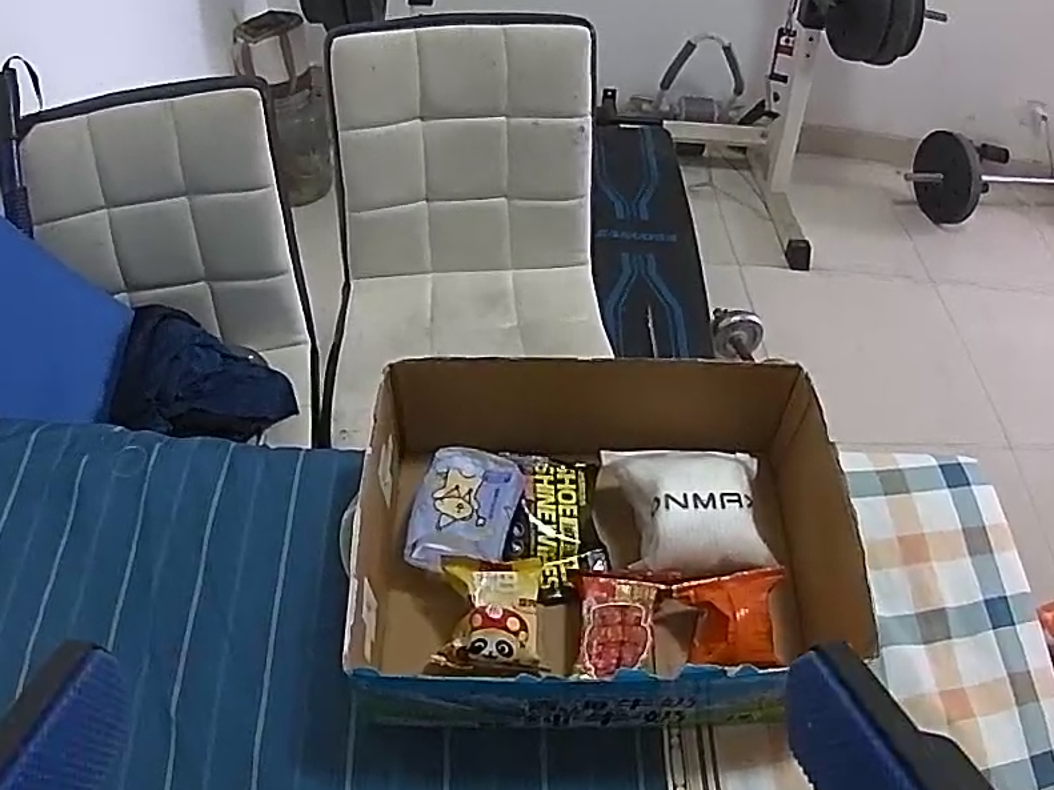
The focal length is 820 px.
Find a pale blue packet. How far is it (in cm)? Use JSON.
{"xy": [459, 522], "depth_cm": 59.2}
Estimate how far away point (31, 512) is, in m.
0.632
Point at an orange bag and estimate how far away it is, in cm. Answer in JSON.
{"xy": [733, 609], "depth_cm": 52.7}
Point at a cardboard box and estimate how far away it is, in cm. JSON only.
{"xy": [825, 513], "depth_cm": 53.8}
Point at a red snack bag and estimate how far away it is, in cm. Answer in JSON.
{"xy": [613, 620], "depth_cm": 54.8}
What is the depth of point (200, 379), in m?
1.071
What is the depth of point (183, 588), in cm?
60.2
